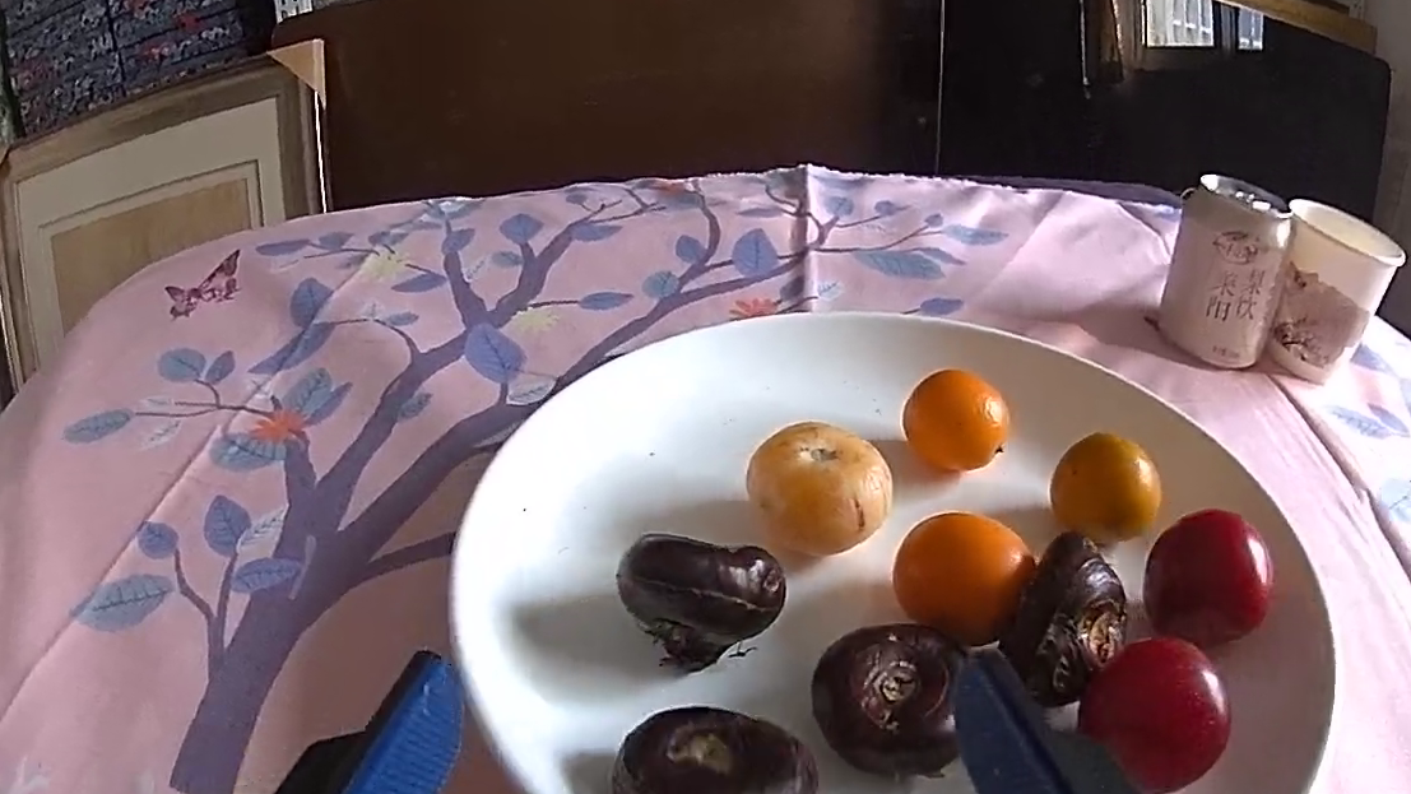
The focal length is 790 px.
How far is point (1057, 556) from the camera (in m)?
0.183
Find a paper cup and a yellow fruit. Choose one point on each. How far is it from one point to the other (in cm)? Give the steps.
Paper cup: pixel (1342, 265), depth ≈ 28.9 cm
Yellow fruit: pixel (818, 483), depth ≈ 22.0 cm
Gap in the image plane ≈ 30.8 cm
Depth gap = 28.9 − 22.0 = 6.9 cm
Distance = √(gap in the image plane² + depth gap²) = √(30.8² + 6.9²) = 31.6 cm
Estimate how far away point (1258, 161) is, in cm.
101.7
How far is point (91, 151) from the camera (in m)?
0.849
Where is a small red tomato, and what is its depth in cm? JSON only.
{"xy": [1208, 581], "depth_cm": 18.5}
